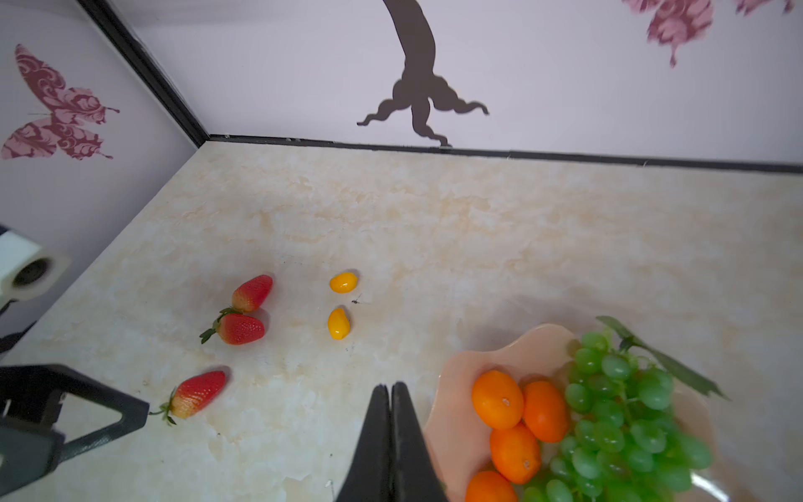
### Tell me which of the strawberry at [193, 394] and the small orange fruit at [497, 400] sits nearer to the lens.
small orange fruit

### How far does the small round orange tangerine at [489, 487] lie from the point of view of this shot, in inches? Number only.
9.2

### narrower than 0.7 inches, the small orange fruit at [497, 400]? Reply YES or NO.
NO

